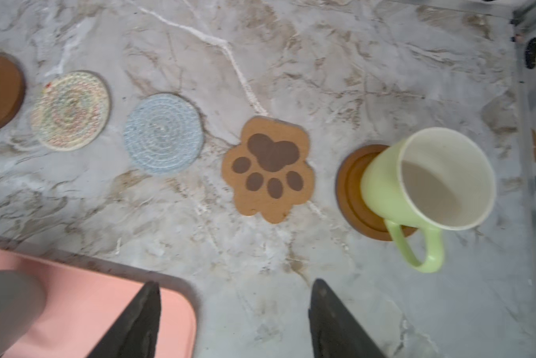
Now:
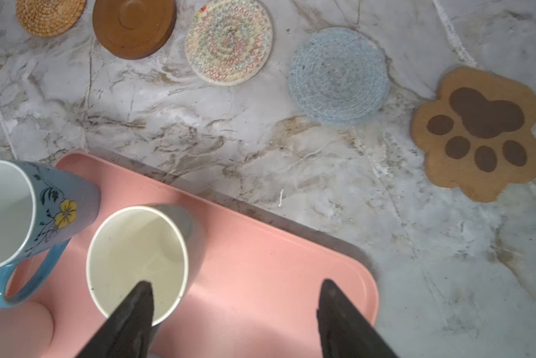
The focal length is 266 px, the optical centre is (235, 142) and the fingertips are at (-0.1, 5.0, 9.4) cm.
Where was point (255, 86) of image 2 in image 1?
[96, 148]
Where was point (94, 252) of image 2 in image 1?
out of view
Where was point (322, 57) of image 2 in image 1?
[150, 119]
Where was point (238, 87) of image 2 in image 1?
[80, 151]
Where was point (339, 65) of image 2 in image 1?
[164, 123]
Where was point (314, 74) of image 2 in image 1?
[143, 133]
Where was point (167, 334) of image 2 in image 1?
out of view
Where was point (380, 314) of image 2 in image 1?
[202, 338]
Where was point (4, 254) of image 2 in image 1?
out of view
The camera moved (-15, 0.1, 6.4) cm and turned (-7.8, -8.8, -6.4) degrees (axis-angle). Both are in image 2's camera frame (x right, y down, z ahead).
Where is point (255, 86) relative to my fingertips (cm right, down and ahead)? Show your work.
In image 1: (96, 148)
Lens distortion: small
Without the rotation = (96, 148) rotated by (7.8, 8.8, 6.4) degrees = (146, 100)
Parallax in x = 146 − 255 = -109 px
Pixels from centre = 146 − 235 = -89 px
Depth = (focal length × move right − pixels from centre × move ahead) / parallax = (266 × (-15) − (-89) × 6.4) / (-109) = (-3990 − (-569.6)) / (-109) = -3420.4 / (-109) = 31.4 cm
Right of the camera ≈ 2.3 cm
Down from the camera ≈ -6.2 cm
From the fingertips = (right, down, depth) − fingertips = (2.3, -6.2, 31.4) − (-0.1, 5.0, 9.4) = (2.4, -11.2, 22.0) cm
Between the fingers? no
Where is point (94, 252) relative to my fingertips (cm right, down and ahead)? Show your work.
In image 1: out of view, so can't triangulate
Depth by eye ≈ 20.8 cm
Right of the camera ≈ -11.0 cm
Down from the camera ≈ 8.0 cm
From the fingertips = (right, down, depth) − fingertips = (-11.0, 8.0, 20.8) − (-0.1, 5.0, 9.4) = (-10.9, 3.0, 11.4) cm
Between the fingers? no
